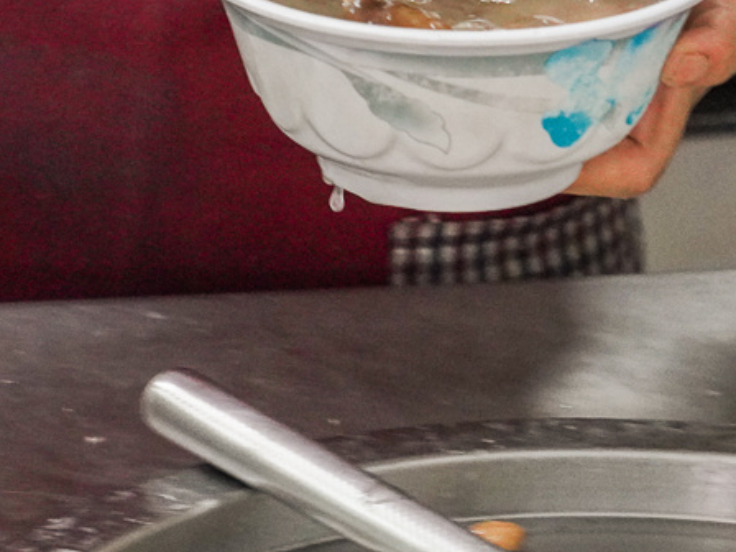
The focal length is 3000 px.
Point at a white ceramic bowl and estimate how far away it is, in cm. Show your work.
Location: (454, 79)
Edge pixels: (237, 40), (671, 45)
Apparent size = √((671 - 237)² + (45 - 40)²) = 434 px
True size ≈ 13.4 cm
Depth = focal length × true size / apparent size = 3000 × 13.4 / 434 = 92.6 cm
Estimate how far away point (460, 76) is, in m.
0.90
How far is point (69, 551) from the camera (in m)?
0.95
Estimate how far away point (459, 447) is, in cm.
102.0
